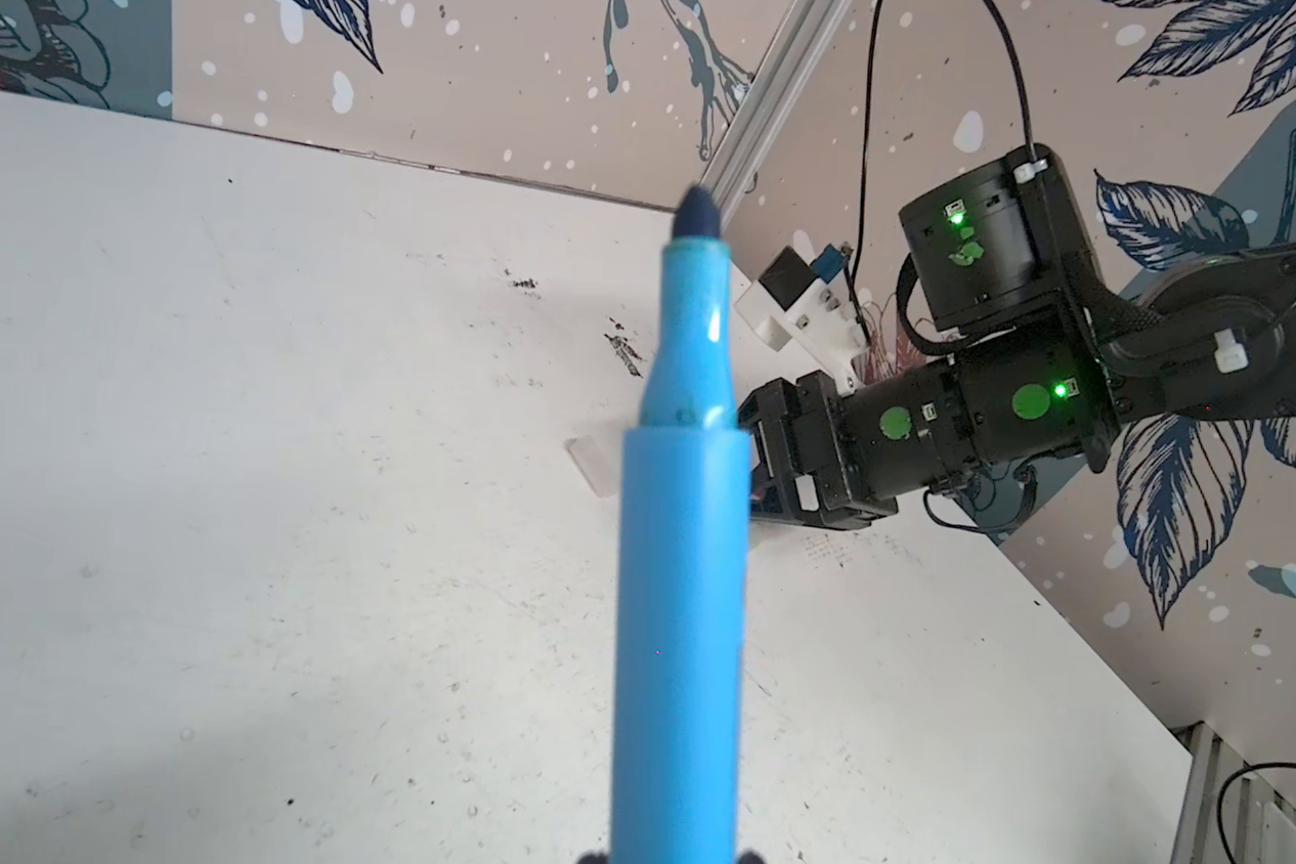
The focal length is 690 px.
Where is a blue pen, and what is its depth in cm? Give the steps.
Position in the image: (686, 450)
Edges: (618, 651), (740, 655)
Span in pixels = √((740 − 618)² + (655 − 651)²) = 122 px
Actual span ≈ 1.2 cm
Depth = focal length × actual span ÷ span in pixels = 690 × 1.2 ÷ 122 = 6.8 cm
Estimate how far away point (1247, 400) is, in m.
0.26
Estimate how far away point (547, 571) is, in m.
0.35
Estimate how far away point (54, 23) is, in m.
0.41
